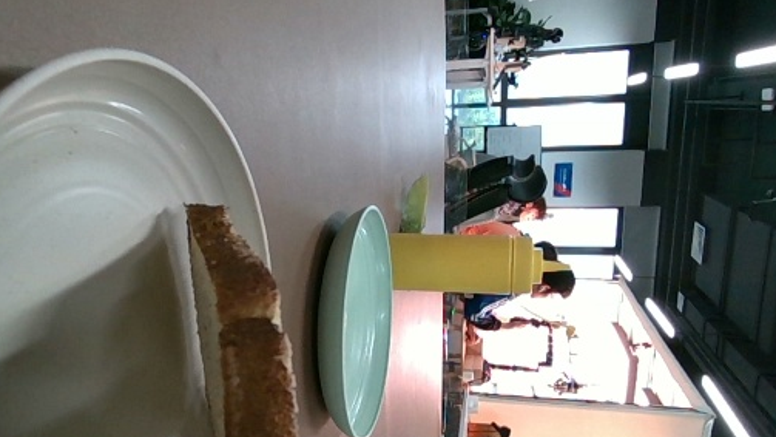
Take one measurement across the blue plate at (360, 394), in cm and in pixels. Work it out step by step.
Physical span: about 17.2 cm
Edges: (350, 435), (359, 212)
Span in the image = sqrt((359 - 350)^2 + (435 - 212)^2) = 223 px
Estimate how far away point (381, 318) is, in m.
0.611
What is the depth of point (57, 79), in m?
0.158
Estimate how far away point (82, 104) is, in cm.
17.8
